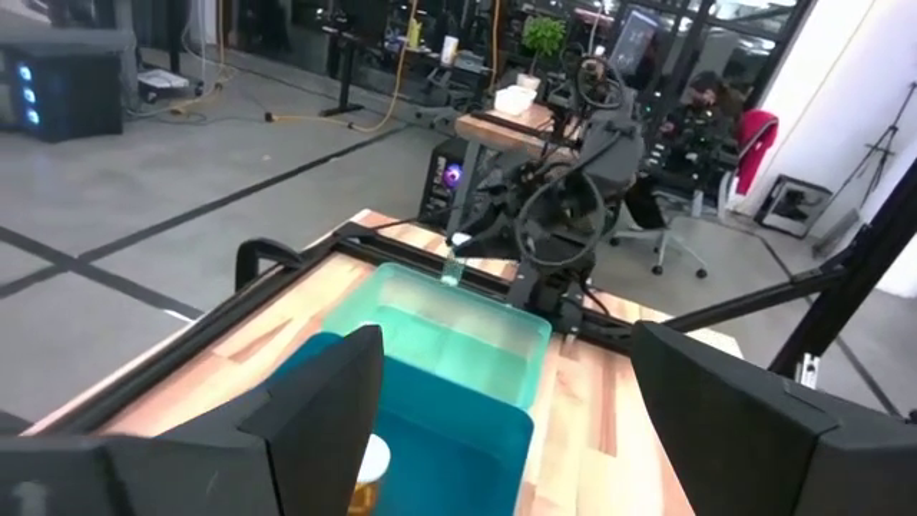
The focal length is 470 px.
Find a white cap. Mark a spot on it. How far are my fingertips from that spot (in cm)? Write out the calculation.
Where the fingertips would meet: at (506, 344), depth ≈ 11.0 cm
White cap: at (377, 456), depth ≈ 39.5 cm
Forward = object depth − fingertip depth = 39.5 − 11.0 = 28.5 cm
Right of the fingertips ≈ -8.3 cm
Down from the fingertips ≈ 14.6 cm
Distance = √(forward² + right² + down²) = √(28.5² + (-8.3)² + 14.6²) = 33.1 cm
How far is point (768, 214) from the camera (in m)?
5.114
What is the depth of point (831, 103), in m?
4.402
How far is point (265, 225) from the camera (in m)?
2.661
